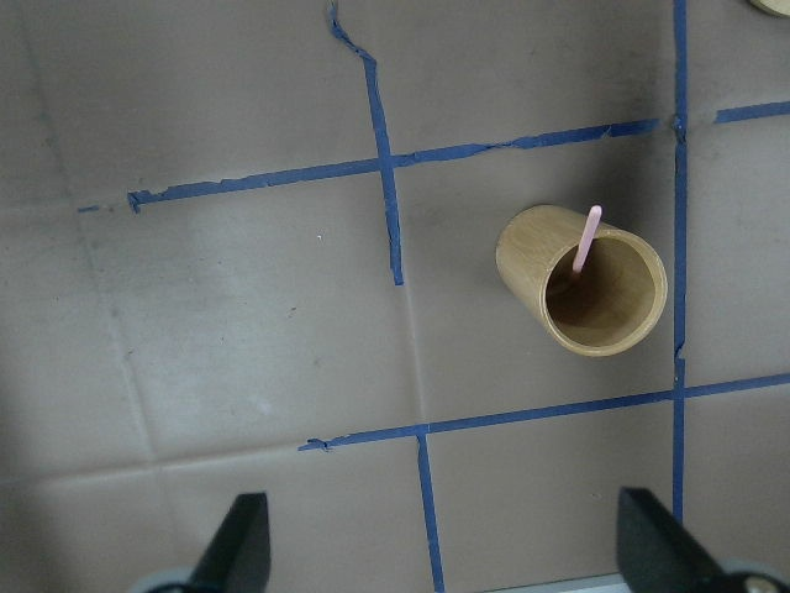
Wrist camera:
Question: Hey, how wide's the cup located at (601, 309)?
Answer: 0.076 meters

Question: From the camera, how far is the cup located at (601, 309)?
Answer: 0.420 meters

